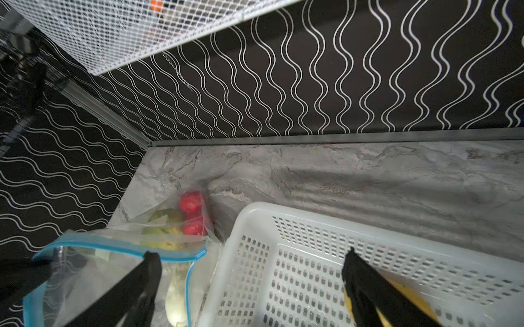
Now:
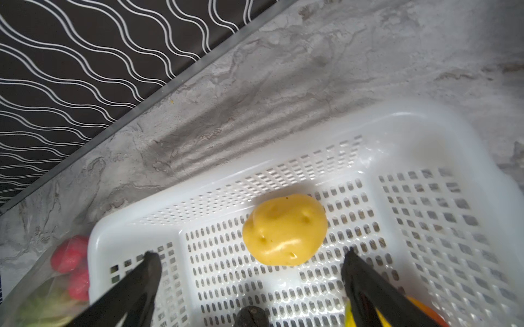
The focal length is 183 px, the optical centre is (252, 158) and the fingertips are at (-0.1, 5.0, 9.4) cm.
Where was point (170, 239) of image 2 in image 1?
[270, 244]
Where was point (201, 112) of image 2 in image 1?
[336, 170]
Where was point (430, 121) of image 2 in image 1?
out of view
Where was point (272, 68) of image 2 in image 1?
[420, 176]
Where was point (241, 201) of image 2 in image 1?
[340, 255]
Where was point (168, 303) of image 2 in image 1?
[242, 288]
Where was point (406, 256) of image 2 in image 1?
out of view
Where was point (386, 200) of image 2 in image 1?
out of view
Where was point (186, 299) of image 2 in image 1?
[258, 300]
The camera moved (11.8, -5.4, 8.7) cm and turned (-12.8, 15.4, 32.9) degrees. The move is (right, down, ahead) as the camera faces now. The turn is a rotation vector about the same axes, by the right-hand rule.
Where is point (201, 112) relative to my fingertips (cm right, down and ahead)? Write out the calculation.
Match in image 1: (336, 170)
Lens distortion: small
Without the rotation = (336, 170) rotated by (12.8, -15.4, -32.9) degrees = (268, 99)
Shift in x = 268 − 201 = 67 px
Pixels from centre = 268 − 252 = 16 px
Depth = (focal length × move right − pixels from centre × move ahead) / shift = (183 × 11.8 − 16 × 8.7) / 67 = (2159.4 − 139.2) / 67 = 2020.2 / 67 = 30.2 cm
Right of the camera ≈ -8.4 cm
Down from the camera ≈ -7.1 cm
Offset = (right, down, depth) − fingertips = (-8.4, -7.1, 30.2) − (-0.1, 5.0, 9.4) = (-8.3, -12.1, 20.8) cm
Is that point where the fingertips would close? no
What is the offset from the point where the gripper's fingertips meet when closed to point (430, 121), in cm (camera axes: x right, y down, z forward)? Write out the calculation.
Match in image 1: out of view, so can't triangulate
Estimated depth ≈ 11.4 cm
Right of the camera = (x − centre x) × depth / focal length = (430 − 252) × 11.4 / 183 = 11.1 cm
Down from the camera = (y − centre y) × depth / focal length = (121 − 158) × 11.4 / 183 = -2.3 cm
Offset = (right, down, depth) − fingertips = (11.1, -2.3, 11.4) − (-0.1, 5.0, 9.4) = (11.2, -7.3, 2.0) cm
Is that point where the fingertips would close? no
